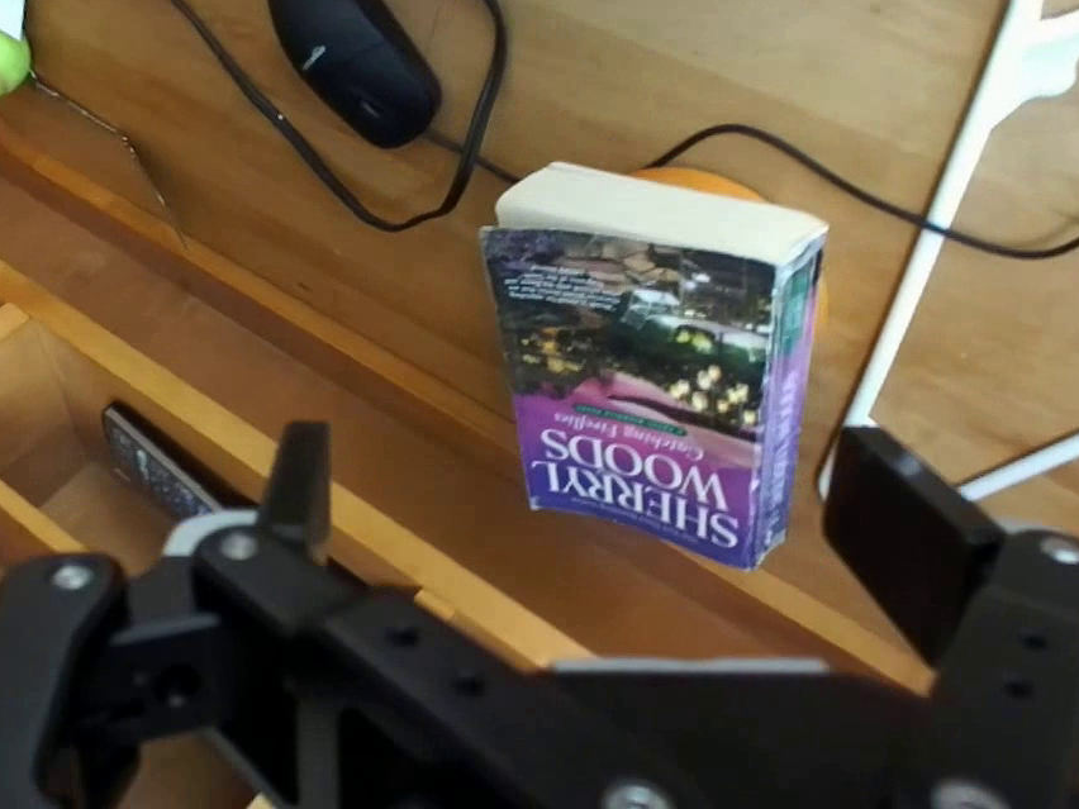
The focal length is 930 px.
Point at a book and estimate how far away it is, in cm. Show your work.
Pixel: (650, 272)
Edge pixels: (501, 336), (804, 396)
Span in pixels = sqrt((804 - 501)**2 + (396 - 336)**2) = 309 px
Real span ~ 11.3 cm
Distance = focal length * real span / span in pixels = 930 * 11.3 / 309 = 34.0 cm
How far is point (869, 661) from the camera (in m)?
0.48
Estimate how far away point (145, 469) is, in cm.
47.3
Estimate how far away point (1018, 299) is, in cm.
32.7
